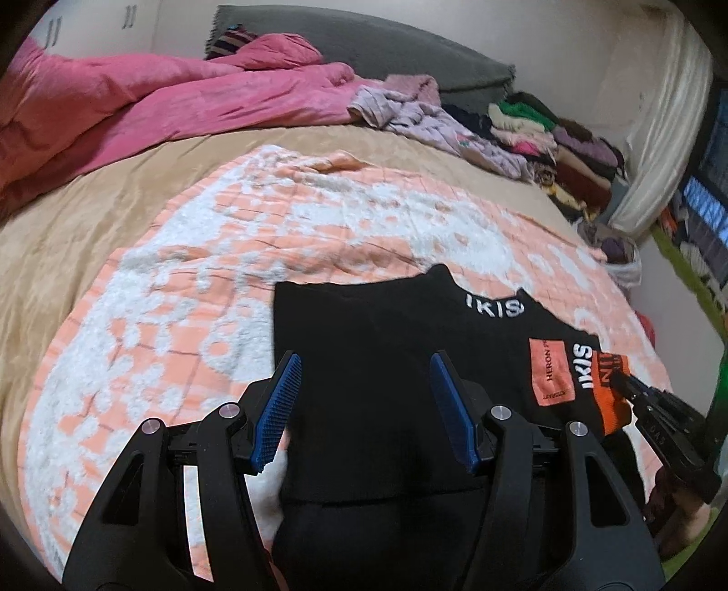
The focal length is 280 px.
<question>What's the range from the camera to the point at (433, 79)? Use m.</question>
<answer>1.288 m</answer>
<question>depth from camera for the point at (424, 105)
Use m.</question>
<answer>0.841 m</answer>
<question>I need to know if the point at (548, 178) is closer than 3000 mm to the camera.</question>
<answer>Yes</answer>
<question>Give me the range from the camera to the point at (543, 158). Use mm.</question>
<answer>1255 mm</answer>
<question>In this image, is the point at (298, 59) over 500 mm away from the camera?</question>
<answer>Yes</answer>
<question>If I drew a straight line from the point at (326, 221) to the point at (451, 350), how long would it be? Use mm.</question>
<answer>209 mm</answer>
